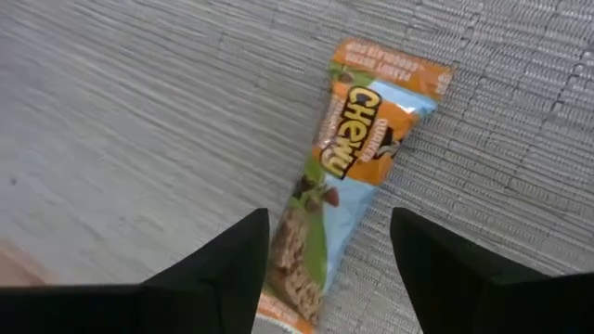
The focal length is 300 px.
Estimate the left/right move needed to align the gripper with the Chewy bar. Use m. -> right by 0.021 m
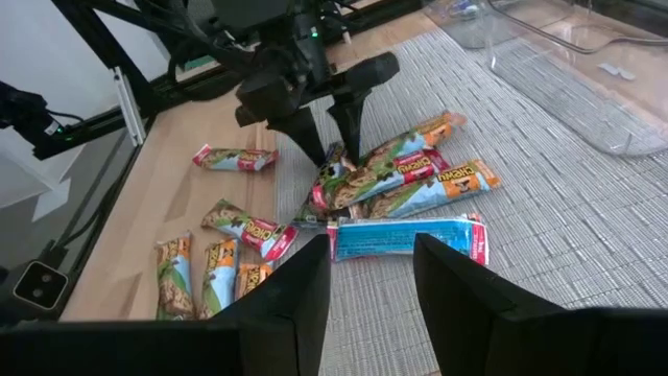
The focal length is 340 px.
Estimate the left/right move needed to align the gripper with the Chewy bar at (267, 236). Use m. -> left by 0.081 m
